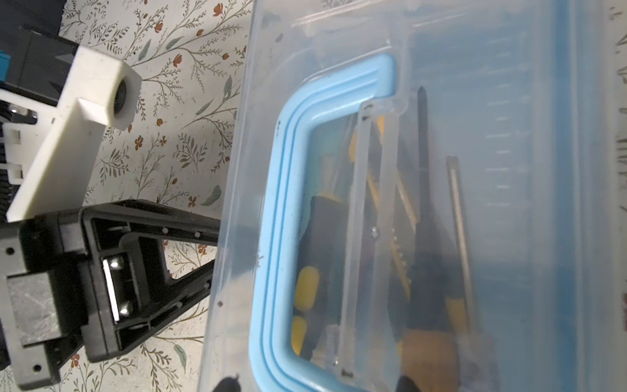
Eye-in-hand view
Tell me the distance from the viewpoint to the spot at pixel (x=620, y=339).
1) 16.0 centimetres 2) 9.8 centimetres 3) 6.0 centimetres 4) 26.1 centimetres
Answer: 1
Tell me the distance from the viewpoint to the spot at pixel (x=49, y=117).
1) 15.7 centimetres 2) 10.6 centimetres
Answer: 1
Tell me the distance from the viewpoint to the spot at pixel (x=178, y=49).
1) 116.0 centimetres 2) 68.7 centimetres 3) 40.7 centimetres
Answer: 3
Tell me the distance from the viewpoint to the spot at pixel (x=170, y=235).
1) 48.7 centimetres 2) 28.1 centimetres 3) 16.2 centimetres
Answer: 3
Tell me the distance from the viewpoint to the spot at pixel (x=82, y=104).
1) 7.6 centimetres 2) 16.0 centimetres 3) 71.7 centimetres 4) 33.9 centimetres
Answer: 2
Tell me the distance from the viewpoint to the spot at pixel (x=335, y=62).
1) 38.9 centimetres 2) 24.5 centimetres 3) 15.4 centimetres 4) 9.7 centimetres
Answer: 3
